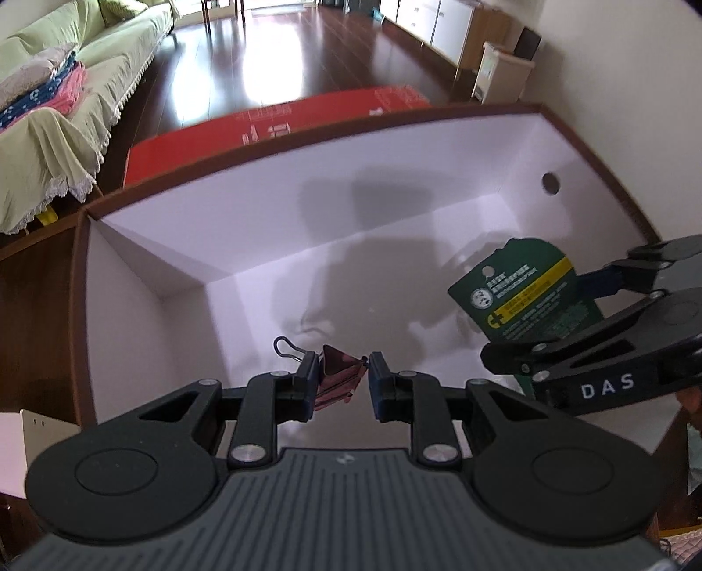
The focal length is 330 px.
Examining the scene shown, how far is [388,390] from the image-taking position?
0.336 ft

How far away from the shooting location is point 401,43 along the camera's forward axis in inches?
84.02

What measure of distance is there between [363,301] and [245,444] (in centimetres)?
18.5

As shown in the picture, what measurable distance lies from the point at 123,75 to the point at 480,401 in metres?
2.000

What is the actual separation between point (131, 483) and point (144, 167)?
37.0cm

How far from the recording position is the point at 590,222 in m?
0.210

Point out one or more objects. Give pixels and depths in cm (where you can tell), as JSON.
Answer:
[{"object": "small dark-red binder clip", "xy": [338, 377]}, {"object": "open box", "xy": [570, 144], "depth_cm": 19.9}]

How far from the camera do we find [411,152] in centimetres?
20.9

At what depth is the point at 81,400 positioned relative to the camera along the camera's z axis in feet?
0.308

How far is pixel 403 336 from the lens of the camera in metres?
0.232

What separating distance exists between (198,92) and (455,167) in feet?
6.407

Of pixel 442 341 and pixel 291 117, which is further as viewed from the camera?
pixel 291 117

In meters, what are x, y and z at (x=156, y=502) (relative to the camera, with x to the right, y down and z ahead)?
(-0.033, 0.039, 0.040)

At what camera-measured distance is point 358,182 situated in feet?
0.713

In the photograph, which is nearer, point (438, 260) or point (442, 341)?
point (442, 341)

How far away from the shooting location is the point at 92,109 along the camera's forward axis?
2.930 ft

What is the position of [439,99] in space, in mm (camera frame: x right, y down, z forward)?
(555, -1058, 1663)

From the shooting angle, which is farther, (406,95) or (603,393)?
(406,95)
